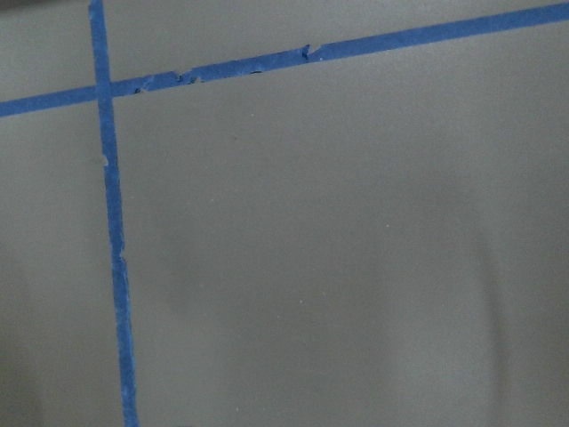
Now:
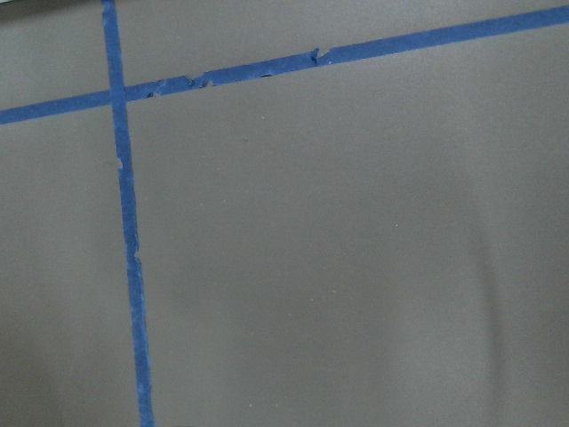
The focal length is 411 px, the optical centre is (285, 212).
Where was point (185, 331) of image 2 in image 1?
[171, 333]
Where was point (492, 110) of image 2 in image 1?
[485, 109]
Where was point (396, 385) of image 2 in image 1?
[387, 389]
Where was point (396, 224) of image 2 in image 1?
[387, 225]
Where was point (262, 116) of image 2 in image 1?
[252, 114]
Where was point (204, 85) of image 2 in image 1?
[193, 81]
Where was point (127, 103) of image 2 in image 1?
[113, 99]
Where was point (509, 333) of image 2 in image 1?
[502, 336]
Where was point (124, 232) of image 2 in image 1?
[109, 231]
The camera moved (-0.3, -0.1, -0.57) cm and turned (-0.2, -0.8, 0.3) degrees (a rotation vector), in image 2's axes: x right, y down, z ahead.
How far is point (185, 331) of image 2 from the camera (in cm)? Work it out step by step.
Match in image 1: (171, 333)
Lens distortion: small
With the camera's turn undone = (171, 333) rotated by (0.2, 0.8, -0.3) degrees = (178, 332)
Shift in x = 178 - 185 = -7 px, too small to triangulate
Depth by eye ≈ 25.5 cm
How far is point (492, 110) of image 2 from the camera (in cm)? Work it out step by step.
Match in image 1: (485, 109)
Lens distortion: small
With the camera's turn undone = (485, 109) rotated by (0.2, 0.8, -0.3) degrees = (492, 106)
Shift in y = 106 - 110 = -4 px, too small to triangulate
Depth by eye ≈ 23.5 cm
